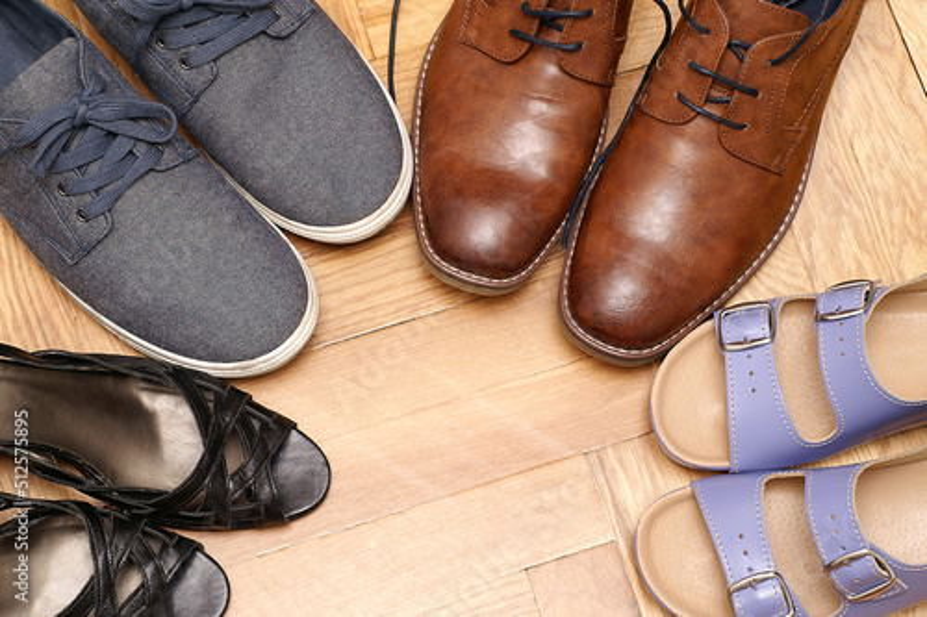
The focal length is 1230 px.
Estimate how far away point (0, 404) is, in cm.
71.0
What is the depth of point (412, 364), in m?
0.741
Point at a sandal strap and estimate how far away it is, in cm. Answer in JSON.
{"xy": [755, 388], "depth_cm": 70.5}
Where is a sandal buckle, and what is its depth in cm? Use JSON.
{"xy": [877, 564], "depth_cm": 66.1}
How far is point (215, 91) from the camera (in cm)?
72.6
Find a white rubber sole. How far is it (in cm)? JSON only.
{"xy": [225, 367], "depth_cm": 70.9}
